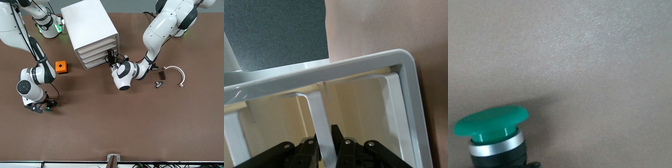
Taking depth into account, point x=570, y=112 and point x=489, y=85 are 51 mm apart.
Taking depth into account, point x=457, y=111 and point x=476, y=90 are 17 mm apart.
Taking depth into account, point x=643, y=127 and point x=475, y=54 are 110 mm apart.
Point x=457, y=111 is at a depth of 139 mm.
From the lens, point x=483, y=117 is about 129 mm away.
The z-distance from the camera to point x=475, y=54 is 139 mm.
